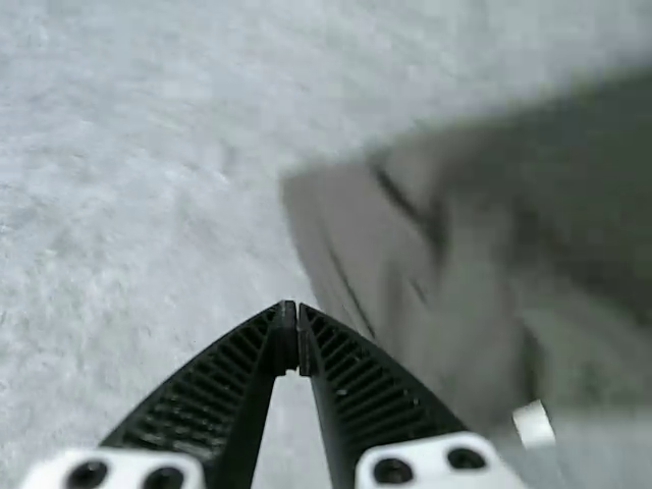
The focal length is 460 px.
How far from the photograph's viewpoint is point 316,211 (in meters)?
0.241

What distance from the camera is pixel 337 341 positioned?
110 mm

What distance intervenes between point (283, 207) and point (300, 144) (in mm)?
34

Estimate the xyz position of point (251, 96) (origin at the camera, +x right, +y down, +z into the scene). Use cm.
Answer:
(-3.3, -7.6, 24.8)

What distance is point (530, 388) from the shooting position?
0.215 m

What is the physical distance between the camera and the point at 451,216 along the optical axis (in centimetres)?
22.1

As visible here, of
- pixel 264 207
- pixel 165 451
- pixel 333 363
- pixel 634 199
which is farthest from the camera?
pixel 264 207

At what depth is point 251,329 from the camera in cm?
11.5

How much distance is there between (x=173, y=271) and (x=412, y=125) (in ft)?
0.495

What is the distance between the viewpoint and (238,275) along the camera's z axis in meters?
0.249

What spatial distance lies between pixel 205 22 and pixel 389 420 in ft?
0.761

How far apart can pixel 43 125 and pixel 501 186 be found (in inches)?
10.33

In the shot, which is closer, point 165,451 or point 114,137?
point 165,451

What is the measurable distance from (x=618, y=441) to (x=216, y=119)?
0.249m

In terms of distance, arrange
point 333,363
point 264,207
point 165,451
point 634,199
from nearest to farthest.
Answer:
1. point 165,451
2. point 333,363
3. point 634,199
4. point 264,207

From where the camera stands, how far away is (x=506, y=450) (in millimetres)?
218

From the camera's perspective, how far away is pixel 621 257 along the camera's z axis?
0.202 metres

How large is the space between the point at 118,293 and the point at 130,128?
9.5 cm

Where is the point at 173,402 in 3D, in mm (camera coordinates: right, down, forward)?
(-27, 31, 89)

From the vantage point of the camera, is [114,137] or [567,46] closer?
[567,46]

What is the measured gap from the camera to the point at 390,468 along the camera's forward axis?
7.4 centimetres

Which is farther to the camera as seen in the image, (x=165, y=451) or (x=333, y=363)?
(x=333, y=363)

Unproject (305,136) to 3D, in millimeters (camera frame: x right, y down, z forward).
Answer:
(-4, -54, 241)
